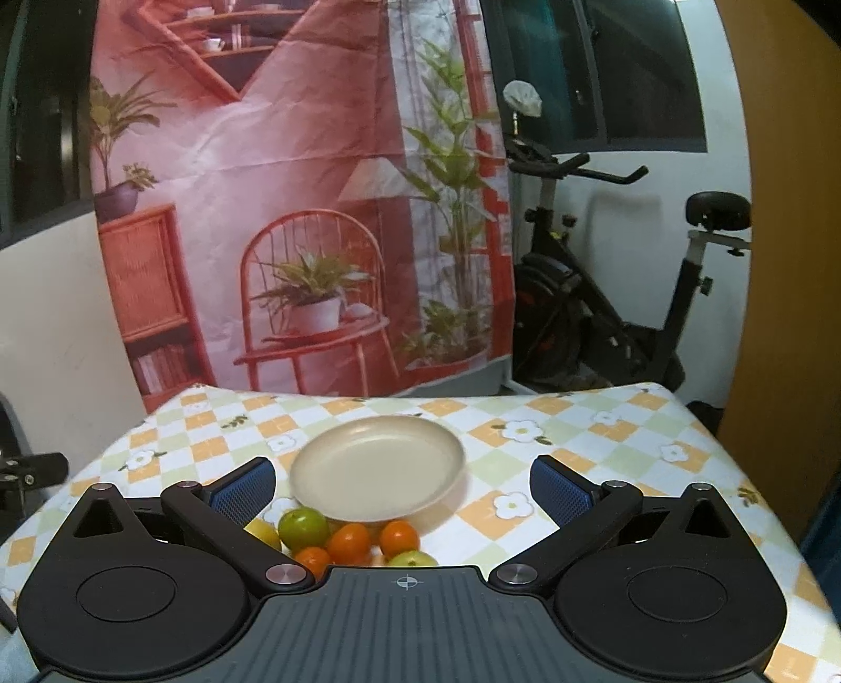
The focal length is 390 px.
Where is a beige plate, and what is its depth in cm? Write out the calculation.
Position in the image: (369, 471)
Endpoints: (290, 486), (464, 451)
Apparent size = sqrt((464 - 290)^2 + (486 - 451)^2) = 177 px
True size ≈ 19.6 cm
Depth = focal length * true size / apparent size = 390 * 19.6 / 177 = 43.2 cm
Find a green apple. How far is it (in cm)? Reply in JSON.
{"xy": [302, 527], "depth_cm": 31.8}
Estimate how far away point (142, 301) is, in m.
0.801
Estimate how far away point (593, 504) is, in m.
0.088
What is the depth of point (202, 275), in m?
0.865
